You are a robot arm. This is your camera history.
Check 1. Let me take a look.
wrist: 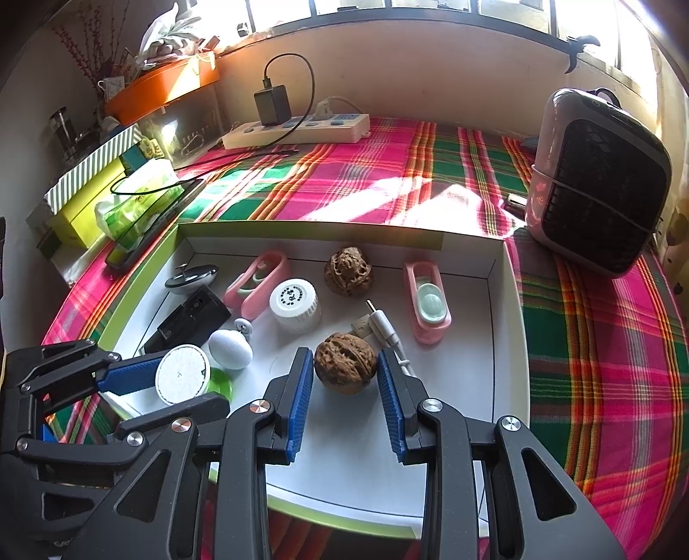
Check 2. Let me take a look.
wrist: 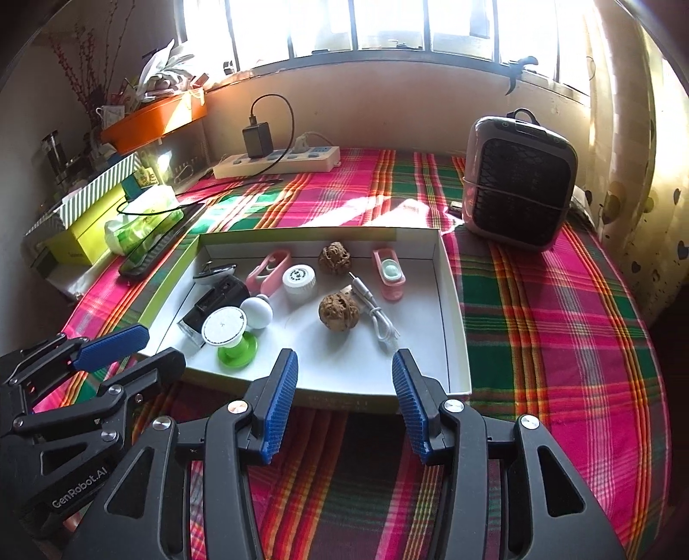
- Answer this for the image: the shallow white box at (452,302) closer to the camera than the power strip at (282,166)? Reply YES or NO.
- YES.
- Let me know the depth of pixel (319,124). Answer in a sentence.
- The depth is 487 mm.
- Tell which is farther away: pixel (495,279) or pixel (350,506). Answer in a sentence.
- Pixel (495,279), it's more distant.
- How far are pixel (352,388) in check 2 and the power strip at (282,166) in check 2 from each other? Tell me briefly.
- About 398 mm, straight-line.
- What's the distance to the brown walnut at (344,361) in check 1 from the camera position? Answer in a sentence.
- It's about 113 mm away.
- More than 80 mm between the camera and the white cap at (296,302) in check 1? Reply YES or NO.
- YES.
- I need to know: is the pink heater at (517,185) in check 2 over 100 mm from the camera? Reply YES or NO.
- YES.
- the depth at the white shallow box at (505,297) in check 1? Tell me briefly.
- Around 121 mm.
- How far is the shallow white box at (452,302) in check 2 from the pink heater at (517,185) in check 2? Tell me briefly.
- Just about 141 mm.
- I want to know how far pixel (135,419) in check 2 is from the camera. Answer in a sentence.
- Its depth is about 147 mm.
